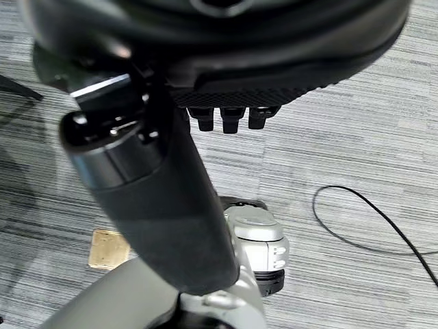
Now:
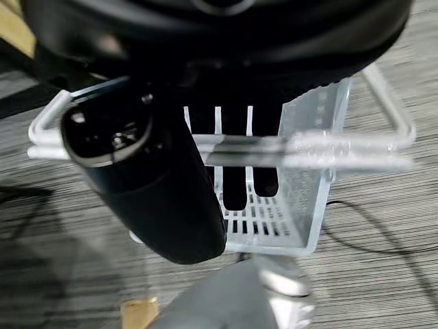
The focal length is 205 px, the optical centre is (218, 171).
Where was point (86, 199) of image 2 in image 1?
hidden
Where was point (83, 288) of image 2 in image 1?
[56, 205]
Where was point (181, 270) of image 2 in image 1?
hidden
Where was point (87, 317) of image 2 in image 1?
[54, 234]
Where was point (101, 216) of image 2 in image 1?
hidden
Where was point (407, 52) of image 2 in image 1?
out of view
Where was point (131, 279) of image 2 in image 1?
hidden
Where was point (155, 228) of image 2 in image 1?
on the gripper
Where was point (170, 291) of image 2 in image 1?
hidden
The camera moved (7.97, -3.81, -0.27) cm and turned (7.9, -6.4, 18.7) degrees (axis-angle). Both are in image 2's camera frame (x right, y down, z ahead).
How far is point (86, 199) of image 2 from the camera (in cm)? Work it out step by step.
In image 1: hidden, so can't triangulate
Estimated depth ≈ 74.6 cm
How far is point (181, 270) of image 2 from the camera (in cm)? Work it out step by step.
In image 1: hidden, so can't triangulate
Estimated depth ≈ 61.5 cm
